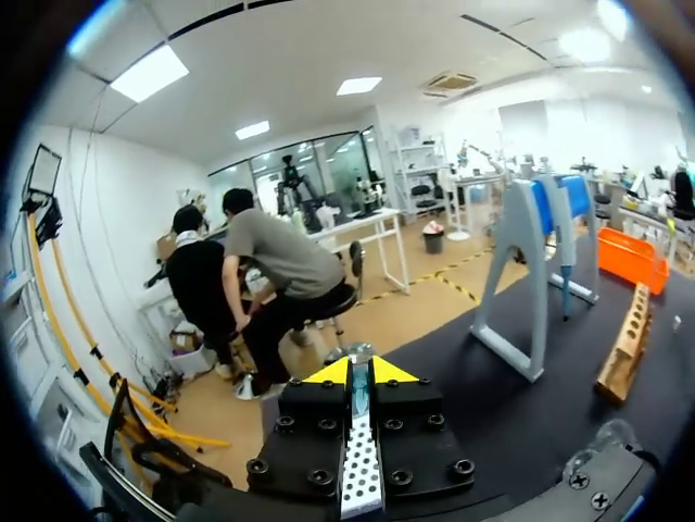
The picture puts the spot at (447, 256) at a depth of 2.52 meters.
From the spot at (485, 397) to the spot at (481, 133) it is 6.45 meters.
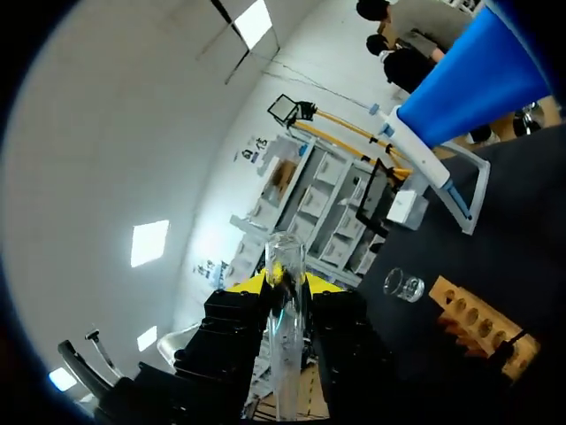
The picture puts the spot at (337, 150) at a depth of 1.94 meters.
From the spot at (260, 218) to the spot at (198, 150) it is 1.19 meters.
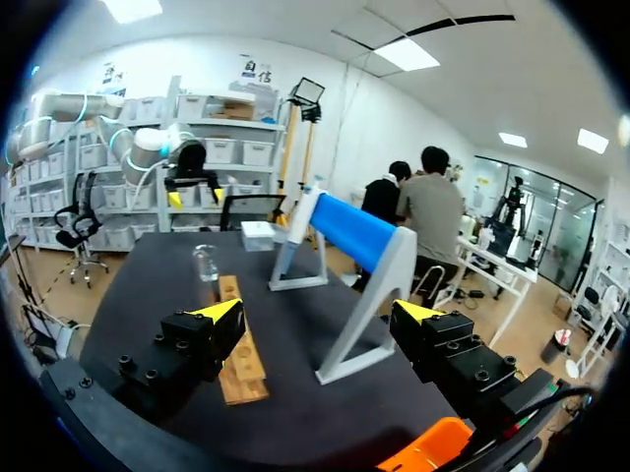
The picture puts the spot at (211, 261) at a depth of 0.47 meters.
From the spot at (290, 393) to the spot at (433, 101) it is 4.10 meters.
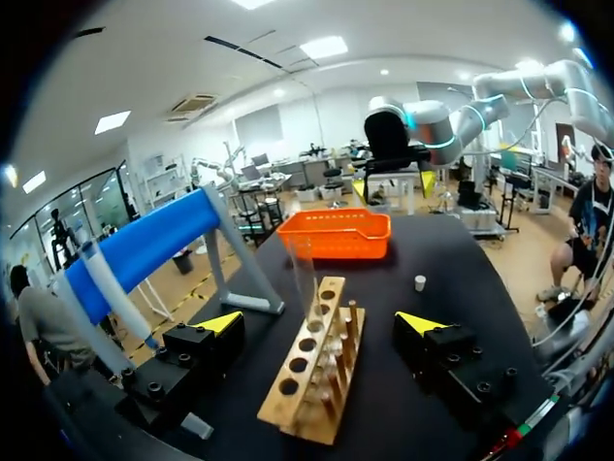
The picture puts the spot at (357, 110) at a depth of 4.37 meters.
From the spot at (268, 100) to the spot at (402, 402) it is 5.59 meters.
